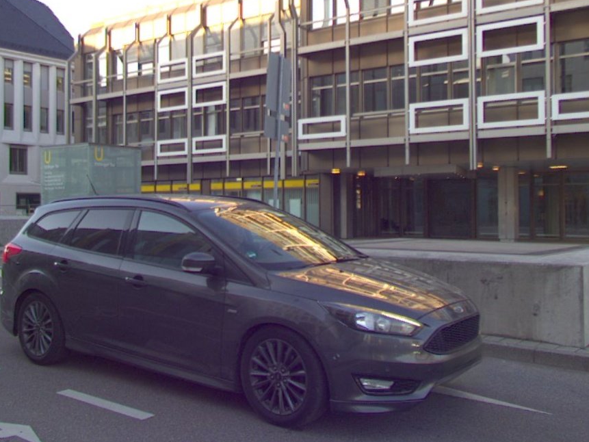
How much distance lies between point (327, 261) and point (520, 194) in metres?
25.4

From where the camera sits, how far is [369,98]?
3480 cm

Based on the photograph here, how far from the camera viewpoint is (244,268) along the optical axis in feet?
15.5

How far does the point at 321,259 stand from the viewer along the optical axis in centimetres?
508

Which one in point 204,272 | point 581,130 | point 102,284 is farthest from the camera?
point 581,130

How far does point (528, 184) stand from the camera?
3530 centimetres

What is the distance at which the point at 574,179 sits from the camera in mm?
36126

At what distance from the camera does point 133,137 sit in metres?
41.9

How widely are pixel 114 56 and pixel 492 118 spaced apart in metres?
24.0

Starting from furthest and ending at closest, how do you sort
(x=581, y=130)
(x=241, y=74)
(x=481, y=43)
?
(x=241, y=74)
(x=481, y=43)
(x=581, y=130)

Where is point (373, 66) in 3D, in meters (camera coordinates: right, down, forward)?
(3.19, -6.14, 28.08)

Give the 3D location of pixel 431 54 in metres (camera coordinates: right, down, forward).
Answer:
(5.24, -6.30, 26.89)

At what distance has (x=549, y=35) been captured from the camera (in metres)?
23.8

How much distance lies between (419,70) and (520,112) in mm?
4267

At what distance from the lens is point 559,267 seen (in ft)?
20.7

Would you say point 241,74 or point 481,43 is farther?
point 241,74

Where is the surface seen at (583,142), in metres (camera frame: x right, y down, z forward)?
(9.70, -2.60, 24.16)

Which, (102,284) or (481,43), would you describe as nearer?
(102,284)

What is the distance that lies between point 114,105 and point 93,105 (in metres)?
1.28

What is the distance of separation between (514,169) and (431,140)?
14.8ft

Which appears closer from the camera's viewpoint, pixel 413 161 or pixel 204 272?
pixel 204 272

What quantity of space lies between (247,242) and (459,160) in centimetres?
2121

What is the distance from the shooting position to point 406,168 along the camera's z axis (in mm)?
28720
